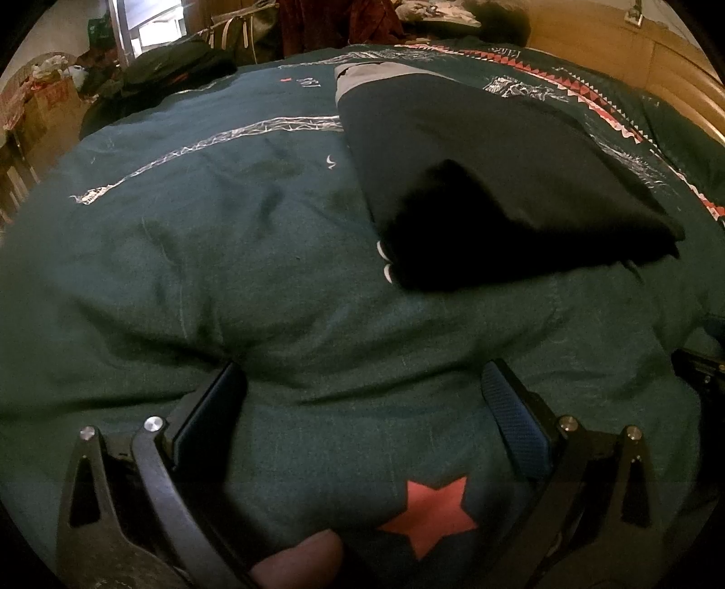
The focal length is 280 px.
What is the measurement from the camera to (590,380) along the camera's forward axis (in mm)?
78

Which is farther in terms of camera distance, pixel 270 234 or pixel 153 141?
pixel 153 141

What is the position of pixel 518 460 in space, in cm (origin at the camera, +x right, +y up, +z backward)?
(5.2, -5.5, -6.8)

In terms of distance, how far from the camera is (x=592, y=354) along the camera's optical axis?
0.085m

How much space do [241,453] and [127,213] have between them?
18.5cm

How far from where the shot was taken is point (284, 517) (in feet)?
0.216

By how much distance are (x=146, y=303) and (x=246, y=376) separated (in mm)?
59

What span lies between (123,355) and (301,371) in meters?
0.084

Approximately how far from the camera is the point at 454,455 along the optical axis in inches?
2.97

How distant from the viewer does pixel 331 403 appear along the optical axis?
93 millimetres

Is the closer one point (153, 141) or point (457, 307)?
point (457, 307)

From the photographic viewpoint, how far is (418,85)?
17.2 centimetres

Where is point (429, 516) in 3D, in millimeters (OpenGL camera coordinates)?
(22, -69, -62)

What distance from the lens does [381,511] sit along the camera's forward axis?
0.213 feet

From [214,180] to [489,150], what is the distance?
0.167m

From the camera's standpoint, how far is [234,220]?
0.432 ft

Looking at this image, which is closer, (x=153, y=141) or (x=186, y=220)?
(x=186, y=220)

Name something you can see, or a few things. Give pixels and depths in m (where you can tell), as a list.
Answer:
- red star (430, 514): 0.062 m
- wooden headboard (634, 50)
- dark green bedspread (204, 254): 0.117 m
- dark folded garment (489, 181): 0.089 m
